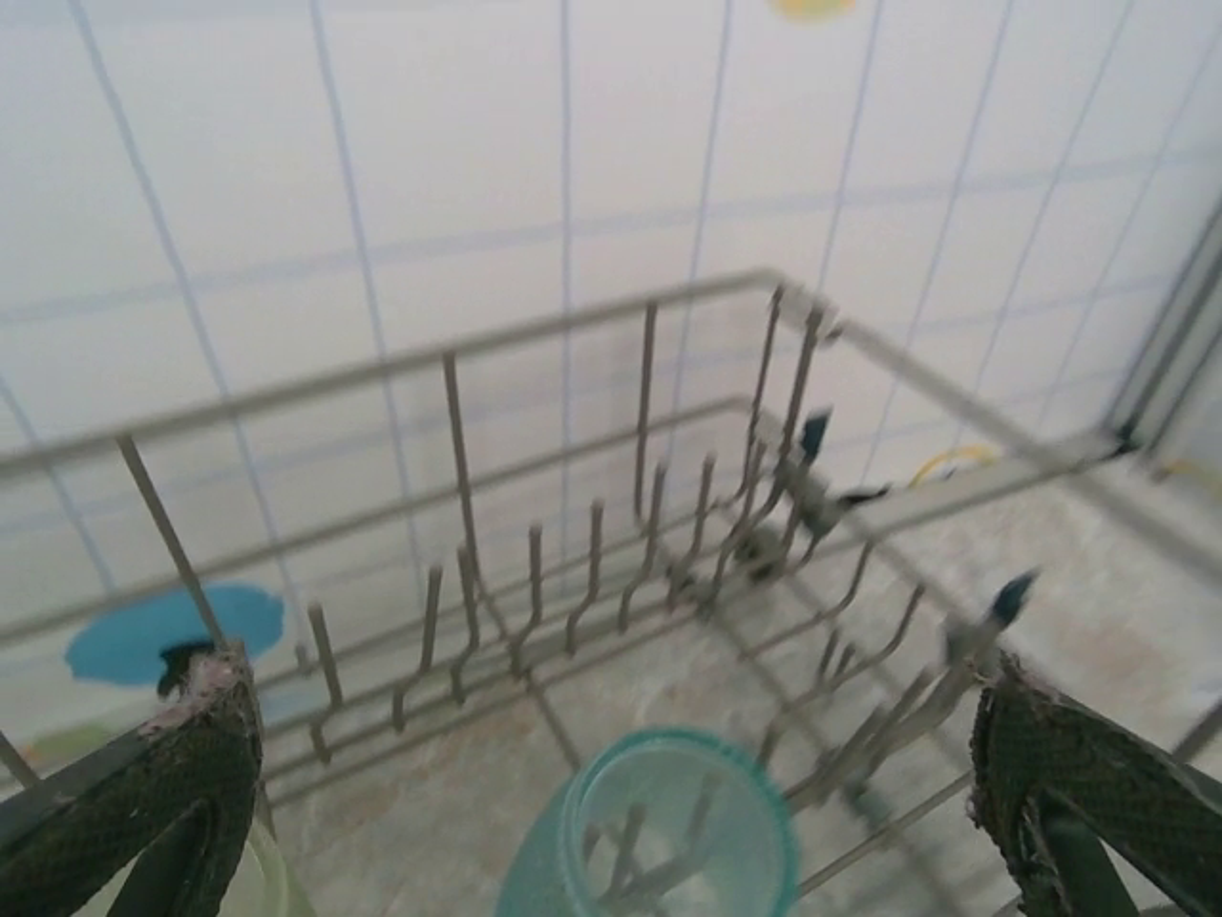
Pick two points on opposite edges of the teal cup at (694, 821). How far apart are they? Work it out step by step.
Actual size ≈ 5.9 cm
Edges: (535, 821), (791, 821)
Size in the image = 791 - 535 = 256 px
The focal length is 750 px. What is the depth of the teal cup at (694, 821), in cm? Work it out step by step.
Depth = focal length * actual size / size in the image = 750 * 5.9 / 256 = 17.3 cm
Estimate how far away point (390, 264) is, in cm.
28.1
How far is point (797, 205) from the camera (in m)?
0.34
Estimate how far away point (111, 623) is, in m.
0.32
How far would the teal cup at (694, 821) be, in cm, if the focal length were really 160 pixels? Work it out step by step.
Depth = focal length * actual size / size in the image = 160 * 5.9 / 256 = 3.7 cm
